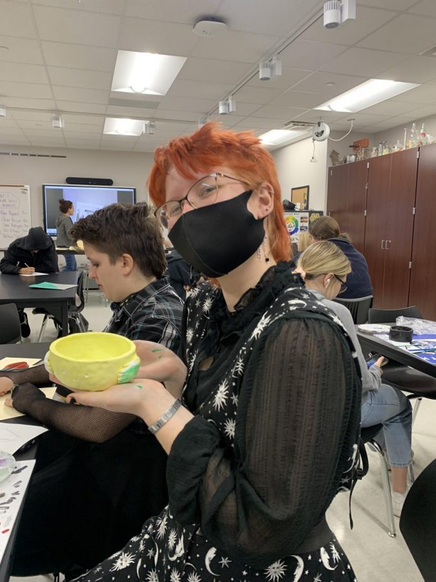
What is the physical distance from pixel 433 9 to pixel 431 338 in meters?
2.49

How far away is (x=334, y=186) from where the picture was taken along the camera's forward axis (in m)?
6.62

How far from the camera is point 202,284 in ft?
3.75

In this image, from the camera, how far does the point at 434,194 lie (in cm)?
491

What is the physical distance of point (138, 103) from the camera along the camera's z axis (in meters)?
5.38

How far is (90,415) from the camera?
1.14 m

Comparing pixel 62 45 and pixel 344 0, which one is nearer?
pixel 344 0

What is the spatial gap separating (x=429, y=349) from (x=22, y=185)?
27.6 feet

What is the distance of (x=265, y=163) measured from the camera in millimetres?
843

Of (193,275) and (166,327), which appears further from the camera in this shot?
(193,275)

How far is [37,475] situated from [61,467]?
0.24 feet

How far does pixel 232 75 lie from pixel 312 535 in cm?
455

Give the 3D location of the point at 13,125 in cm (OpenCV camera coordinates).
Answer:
(-328, -265, 661)

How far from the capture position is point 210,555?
743 mm

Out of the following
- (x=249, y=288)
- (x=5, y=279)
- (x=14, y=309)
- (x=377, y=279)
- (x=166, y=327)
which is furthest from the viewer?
(x=377, y=279)

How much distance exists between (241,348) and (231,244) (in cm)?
21

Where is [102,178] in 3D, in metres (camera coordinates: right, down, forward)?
(-2.46, -2.38, 8.76)

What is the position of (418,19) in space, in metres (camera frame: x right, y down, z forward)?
(1.56, -2.11, 3.21)

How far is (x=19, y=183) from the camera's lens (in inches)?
332

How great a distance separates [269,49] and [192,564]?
405cm

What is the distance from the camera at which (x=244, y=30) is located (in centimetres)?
340

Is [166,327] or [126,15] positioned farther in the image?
[126,15]

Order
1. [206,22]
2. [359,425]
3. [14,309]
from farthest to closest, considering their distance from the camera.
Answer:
[206,22]
[14,309]
[359,425]
